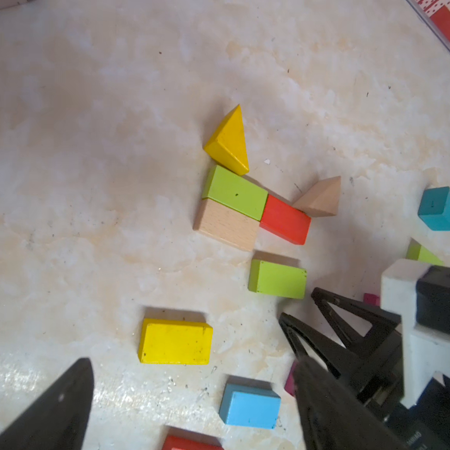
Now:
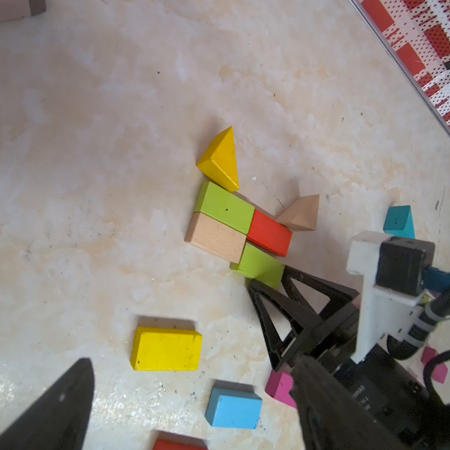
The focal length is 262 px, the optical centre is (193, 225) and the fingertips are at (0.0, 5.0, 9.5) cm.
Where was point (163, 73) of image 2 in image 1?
[165, 53]
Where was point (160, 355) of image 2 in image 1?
[167, 348]
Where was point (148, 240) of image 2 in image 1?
[153, 228]
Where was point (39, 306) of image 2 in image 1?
[43, 296]
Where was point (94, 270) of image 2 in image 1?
[97, 260]
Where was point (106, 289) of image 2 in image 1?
[111, 279]
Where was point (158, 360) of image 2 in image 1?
[166, 353]
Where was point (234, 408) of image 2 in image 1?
[250, 406]
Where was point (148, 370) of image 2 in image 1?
[155, 363]
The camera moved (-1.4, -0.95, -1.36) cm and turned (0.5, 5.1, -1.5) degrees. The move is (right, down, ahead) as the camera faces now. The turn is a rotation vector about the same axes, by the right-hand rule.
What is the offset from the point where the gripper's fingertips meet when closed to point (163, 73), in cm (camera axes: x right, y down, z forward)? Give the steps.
In image 1: (165, 53)
Lens distortion: small
With the camera's turn undone = (165, 53) rotated by (-0.5, -5.1, 1.5) degrees = (146, 53)
Disparity in y = 53 - 73 = -20 px
Pixels from centre = 53 - 225 = -172 px
Depth = (focal length · move down - pixels from centre · move ahead) / disparity = (262 · (-0.95) - (-172) · (-1.36)) / (-20) = (-248.9 - 233.92) / (-20) = -482.82 / (-20) = 24.1 cm
Right of the camera ≈ -2.8 cm
Down from the camera ≈ -13.1 cm
Offset = (right, down, depth) - fingertips = (-2.8, -13.1, 24.1) - (0.0, 5.0, 9.5) = (-2.8, -18.1, 14.6) cm
Would the fingertips close on that exact spot? no
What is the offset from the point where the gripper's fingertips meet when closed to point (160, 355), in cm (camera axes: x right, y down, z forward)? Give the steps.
In image 1: (167, 348)
Lens distortion: small
With the camera's turn undone = (167, 348) rotated by (-0.5, -5.1, 1.5) degrees = (140, 351)
Disparity in x = 140 - 160 = -20 px
Pixels from centre = 140 - 193 = -53 px
Depth = (focal length · move right - pixels from centre · move ahead) / disparity = (262 · (-1.4) - (-53) · (-1.36)) / (-20) = (-366.8 - 72.08) / (-20) = -438.88 / (-20) = 21.9 cm
Right of the camera ≈ -2.8 cm
Down from the camera ≈ 10.3 cm
Offset = (right, down, depth) - fingertips = (-2.8, 10.3, 21.9) - (0.0, 5.0, 9.5) = (-2.8, 5.3, 12.4) cm
Would the fingertips close on that exact spot? no
